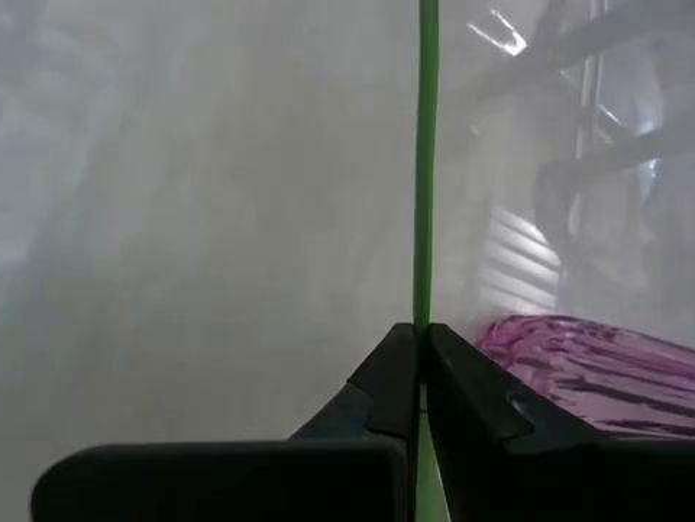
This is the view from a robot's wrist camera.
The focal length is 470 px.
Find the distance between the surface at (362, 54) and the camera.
It's roughly 18.2 centimeters from the lens.
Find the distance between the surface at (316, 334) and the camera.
It's roughly 16.3 centimeters from the lens.
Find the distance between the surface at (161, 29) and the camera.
It's roughly 14.2 centimeters from the lens.
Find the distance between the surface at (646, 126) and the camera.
It's roughly 30.9 centimeters from the lens.
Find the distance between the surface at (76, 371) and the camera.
It's roughly 12.5 centimeters from the lens.
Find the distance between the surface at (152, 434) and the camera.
It's roughly 13.4 centimeters from the lens.
